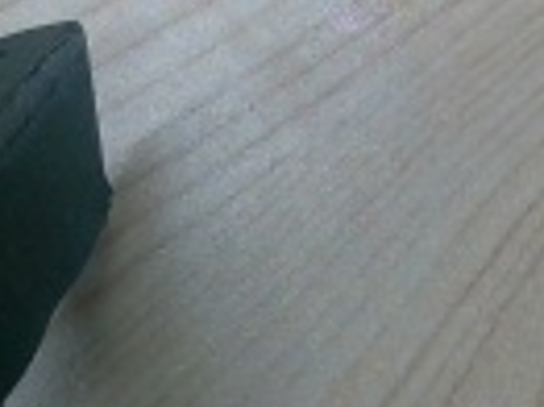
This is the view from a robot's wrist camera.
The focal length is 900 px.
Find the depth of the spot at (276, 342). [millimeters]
Approximately 102 millimeters
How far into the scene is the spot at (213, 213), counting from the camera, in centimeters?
Approximately 10.7 centimeters
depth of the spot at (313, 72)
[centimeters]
Approximately 11.1 centimeters
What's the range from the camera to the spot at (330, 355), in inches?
Approximately 4.0 inches
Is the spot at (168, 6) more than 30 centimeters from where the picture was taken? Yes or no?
No
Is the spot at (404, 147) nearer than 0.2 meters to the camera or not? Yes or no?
Yes
